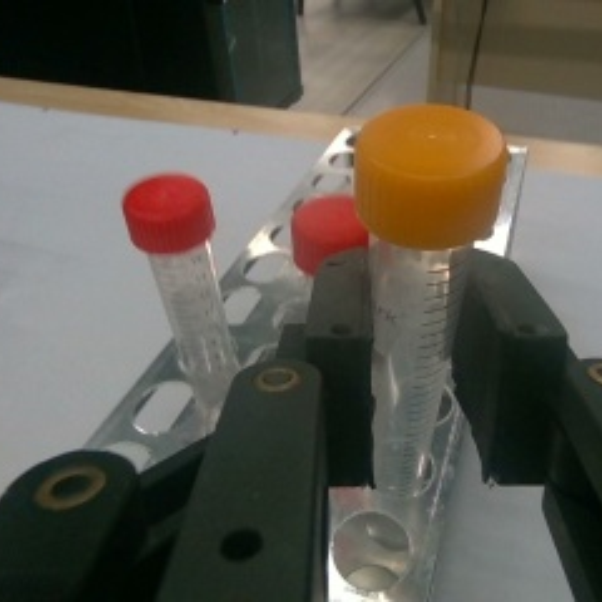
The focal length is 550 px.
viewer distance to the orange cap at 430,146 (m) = 0.063
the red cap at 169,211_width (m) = 0.020
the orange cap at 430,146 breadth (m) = 0.017
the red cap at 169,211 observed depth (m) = 0.130
